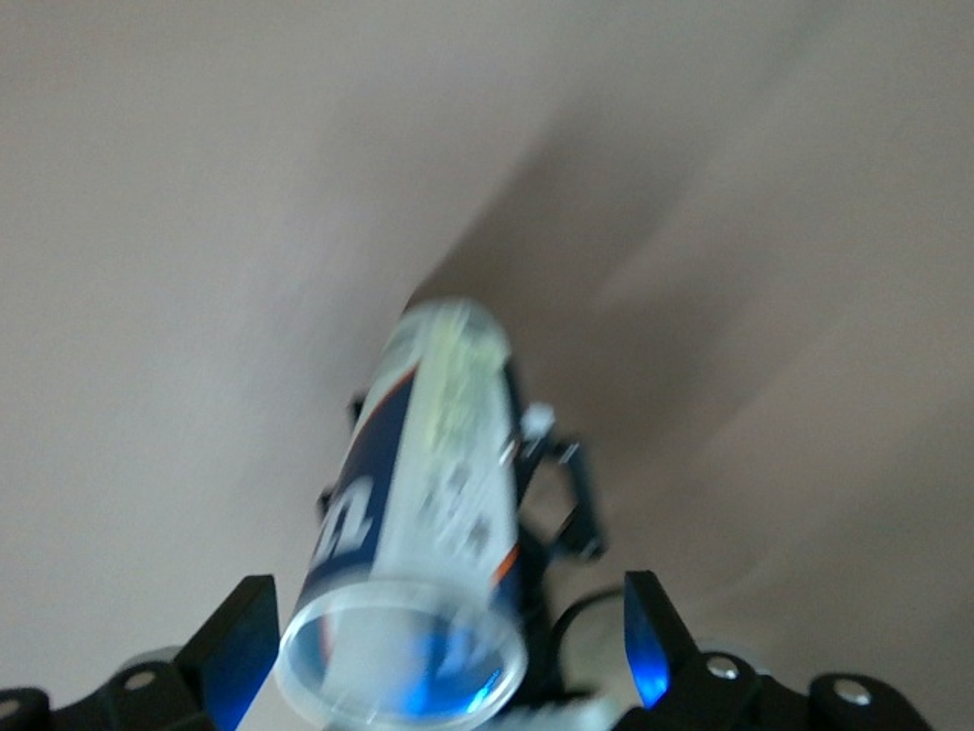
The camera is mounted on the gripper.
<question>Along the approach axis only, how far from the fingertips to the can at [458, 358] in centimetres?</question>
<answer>Looks like 12.4 cm.</answer>
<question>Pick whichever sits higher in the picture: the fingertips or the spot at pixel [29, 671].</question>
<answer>In the picture, the fingertips appear higher than the spot at pixel [29, 671].</answer>
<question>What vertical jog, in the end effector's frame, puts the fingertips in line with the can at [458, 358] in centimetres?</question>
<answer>The can at [458, 358] is 5.0 cm up.</answer>
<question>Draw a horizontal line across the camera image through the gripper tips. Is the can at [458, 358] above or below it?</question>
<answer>In the camera image, the can at [458, 358] is above the gripper tips.</answer>
